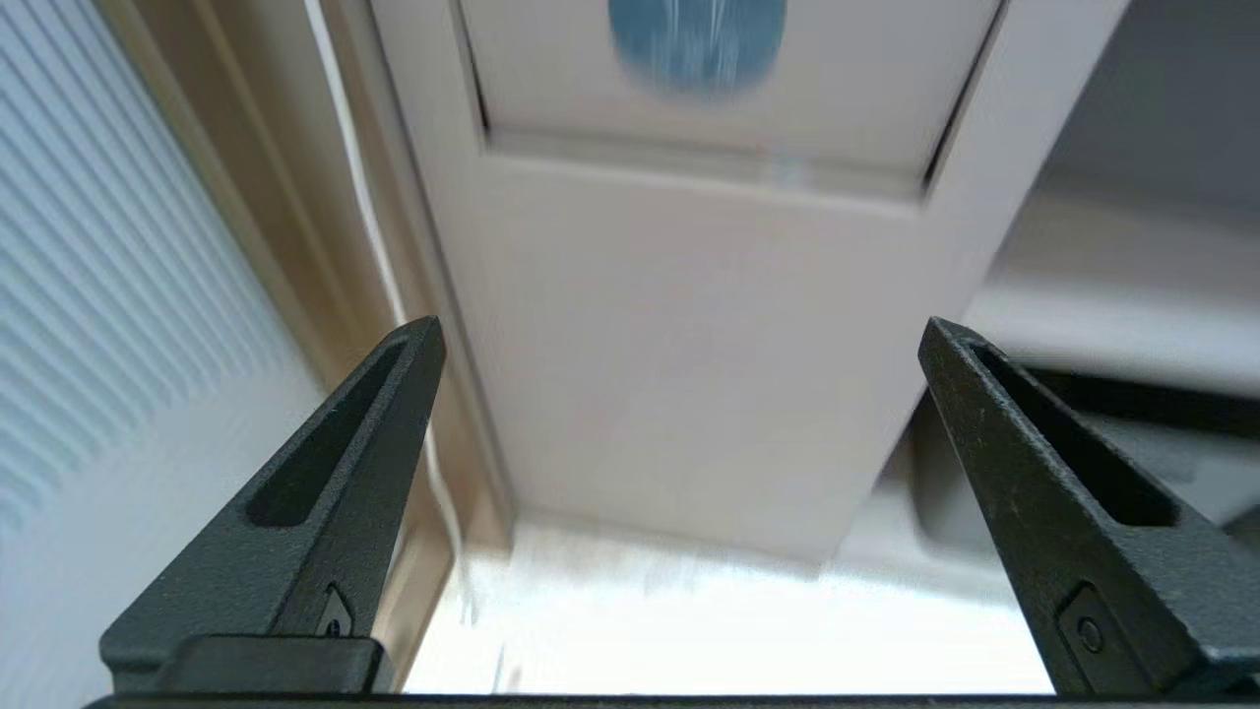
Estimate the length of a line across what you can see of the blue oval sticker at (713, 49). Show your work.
Actual size ≈ 9.4 cm
Opposite edges: (616, 49), (778, 49)
Apparent size = 778 − 616 = 162 px
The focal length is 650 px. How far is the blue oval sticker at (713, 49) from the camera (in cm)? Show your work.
Distance = focal length × actual size ÷ apparent size = 650 × 9.4 ÷ 162 = 37.7 cm
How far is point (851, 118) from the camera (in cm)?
39.1
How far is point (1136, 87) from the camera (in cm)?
53.3
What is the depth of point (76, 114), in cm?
31.9
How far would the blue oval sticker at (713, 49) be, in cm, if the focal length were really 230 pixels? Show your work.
Distance = focal length × actual size ÷ apparent size = 230 × 9.4 ÷ 162 = 13.3 cm
